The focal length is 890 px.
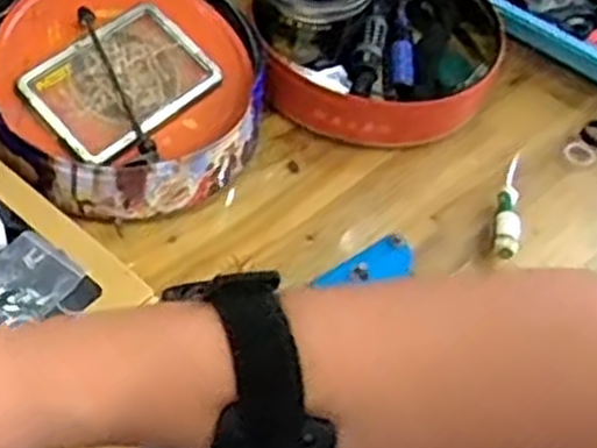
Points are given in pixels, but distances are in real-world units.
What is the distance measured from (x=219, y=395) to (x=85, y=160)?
1.958 ft

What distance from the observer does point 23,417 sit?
0.252m

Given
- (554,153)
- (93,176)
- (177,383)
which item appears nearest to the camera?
(177,383)

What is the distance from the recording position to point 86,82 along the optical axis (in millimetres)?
871

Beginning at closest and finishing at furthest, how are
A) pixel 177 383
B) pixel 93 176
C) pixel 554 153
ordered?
pixel 177 383
pixel 93 176
pixel 554 153

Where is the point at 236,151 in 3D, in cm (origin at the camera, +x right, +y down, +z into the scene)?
(-6.2, -7.2, 89.4)

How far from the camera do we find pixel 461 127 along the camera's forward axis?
1.060 metres

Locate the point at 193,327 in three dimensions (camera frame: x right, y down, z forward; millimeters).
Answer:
(-32, 32, 273)

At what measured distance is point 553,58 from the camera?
113.3cm

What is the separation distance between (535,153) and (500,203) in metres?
0.112

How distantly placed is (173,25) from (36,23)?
0.148m

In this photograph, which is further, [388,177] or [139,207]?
[388,177]

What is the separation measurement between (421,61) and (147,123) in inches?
15.11

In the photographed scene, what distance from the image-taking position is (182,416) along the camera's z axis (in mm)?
269

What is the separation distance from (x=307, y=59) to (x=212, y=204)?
236 millimetres

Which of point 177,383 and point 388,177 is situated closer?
point 177,383

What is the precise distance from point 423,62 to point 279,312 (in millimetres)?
863

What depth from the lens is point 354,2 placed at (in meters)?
0.999

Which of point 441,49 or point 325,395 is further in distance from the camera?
point 441,49

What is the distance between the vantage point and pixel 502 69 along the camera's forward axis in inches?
44.03

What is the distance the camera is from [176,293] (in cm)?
82.3

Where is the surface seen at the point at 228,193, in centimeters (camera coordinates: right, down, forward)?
(-7.2, -3.1, 92.6)

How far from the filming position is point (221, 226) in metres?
0.923
